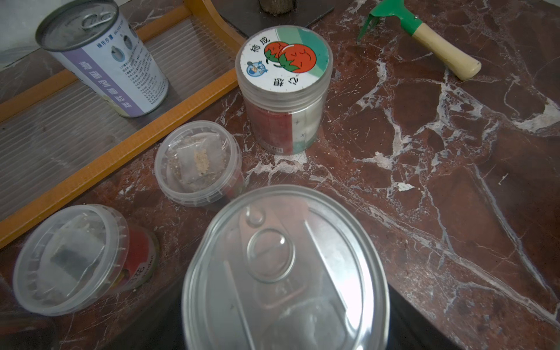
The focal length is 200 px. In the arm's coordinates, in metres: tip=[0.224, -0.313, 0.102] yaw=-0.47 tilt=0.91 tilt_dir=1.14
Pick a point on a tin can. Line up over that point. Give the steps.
Tin can: at (285, 273)
Where the gripper would land: (278, 285)
Error right in the image ≈ 0.004 m
Error up in the image ≈ 0.005 m
Image right, in the arm's axes = (cos(yaw), sin(yaw)) = (cos(-0.47), sin(-0.47)) = (0.892, -0.453)
Image up, in the arm's axes = (-sin(yaw), cos(yaw)) = (0.453, 0.892)
Move = error right · image right + error up · image up = 0.004 · (0.892, -0.453) + 0.005 · (0.453, 0.892) = (0.006, 0.003) m
Target = tip + move = (0.224, -0.313) + (0.006, 0.003) = (0.230, -0.310) m
Length of the move = √(0.006² + 0.003²) = 0.007 m
Lined up before the move (within 0.02 m)? 0.007 < 0.02, so yes
